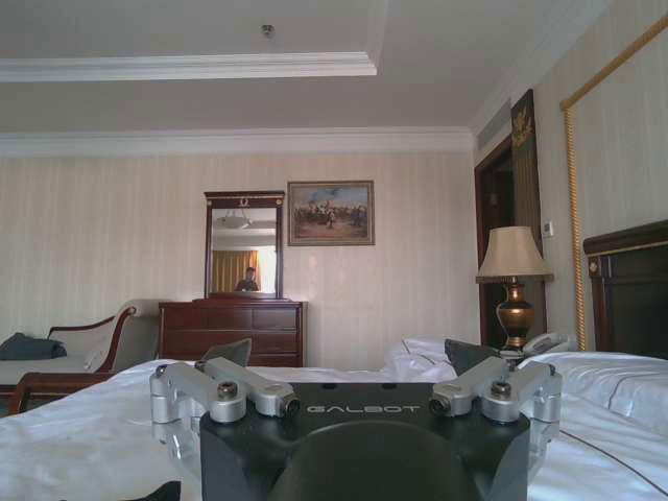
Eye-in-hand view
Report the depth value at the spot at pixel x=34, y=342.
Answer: 328.4 cm from the camera.
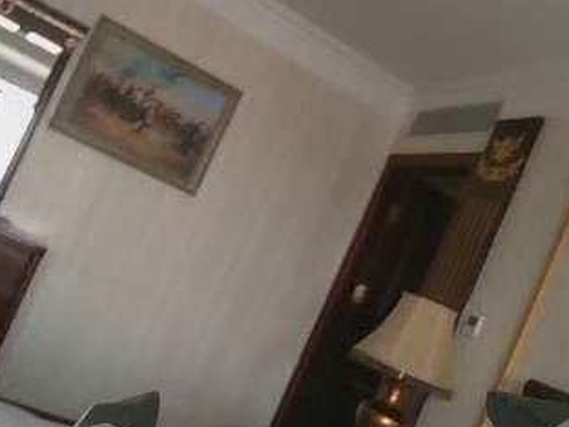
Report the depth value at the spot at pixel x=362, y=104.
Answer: 389.9 cm from the camera.
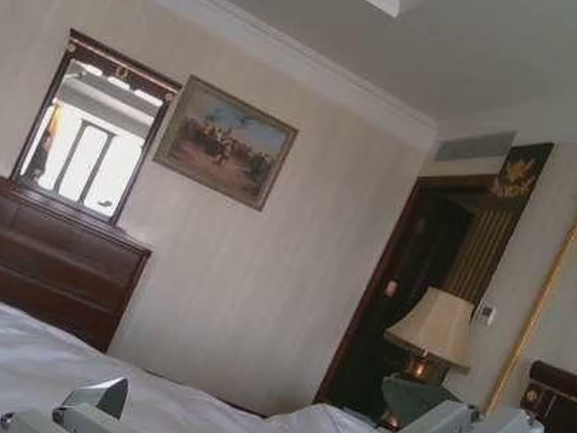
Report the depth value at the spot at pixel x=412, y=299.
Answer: 362.4 cm from the camera.
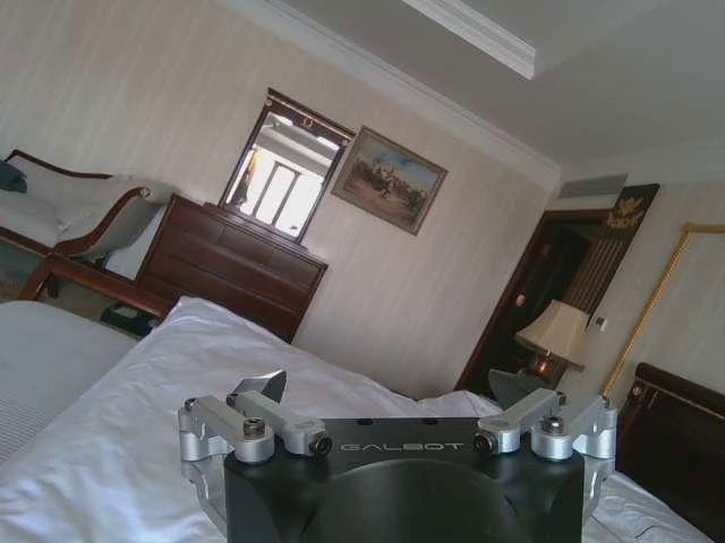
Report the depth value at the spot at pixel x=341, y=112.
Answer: 337.3 cm from the camera.
